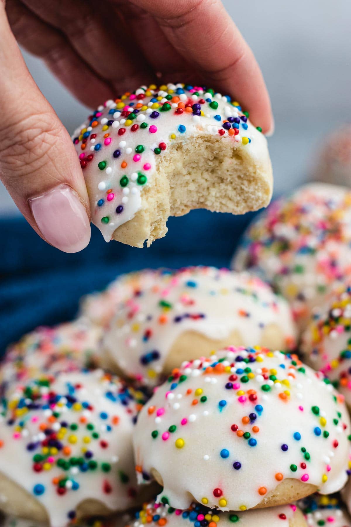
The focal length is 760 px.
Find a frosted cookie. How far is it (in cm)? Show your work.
Location: (170, 160)
Opposite edges: (83, 172), (266, 147)
Size in pixels = sqrt((266 - 83)**2 + (172 - 147)**2) = 185 px
Physical size ~ 4.6 cm
Depth = focal length * physical size / size in pixels = 760 * 4.6 / 185 = 18.9 cm
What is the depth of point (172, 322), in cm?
22.4
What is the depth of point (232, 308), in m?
0.230
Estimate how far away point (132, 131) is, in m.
0.184
